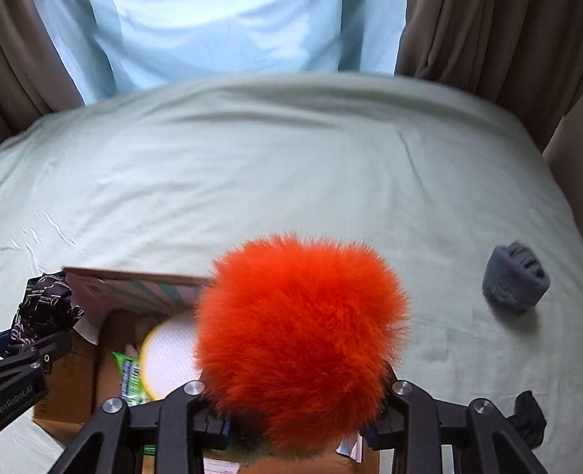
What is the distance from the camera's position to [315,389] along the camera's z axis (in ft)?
0.21

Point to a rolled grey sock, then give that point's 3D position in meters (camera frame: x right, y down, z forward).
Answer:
[515, 279], at (0.260, 0.042, 0.246)

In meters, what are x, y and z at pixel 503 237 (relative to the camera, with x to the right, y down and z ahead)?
(0.318, -0.007, 0.334)

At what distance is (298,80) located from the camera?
1.664 ft

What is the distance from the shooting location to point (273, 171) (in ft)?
1.37

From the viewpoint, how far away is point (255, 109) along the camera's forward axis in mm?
495

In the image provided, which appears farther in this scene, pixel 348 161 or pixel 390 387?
pixel 348 161

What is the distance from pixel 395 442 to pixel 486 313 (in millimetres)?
304

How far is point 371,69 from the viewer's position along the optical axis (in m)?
0.75

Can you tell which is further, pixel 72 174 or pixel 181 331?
pixel 72 174

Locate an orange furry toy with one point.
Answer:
[299,341]

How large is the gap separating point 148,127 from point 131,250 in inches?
12.28

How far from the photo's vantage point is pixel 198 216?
375mm

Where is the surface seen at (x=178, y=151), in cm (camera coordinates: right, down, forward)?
(-20.2, -15.8, 46.0)

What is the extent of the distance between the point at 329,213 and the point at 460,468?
334 millimetres

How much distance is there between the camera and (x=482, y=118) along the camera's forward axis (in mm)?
468

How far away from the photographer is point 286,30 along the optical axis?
695 millimetres

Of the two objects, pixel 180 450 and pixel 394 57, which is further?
pixel 394 57
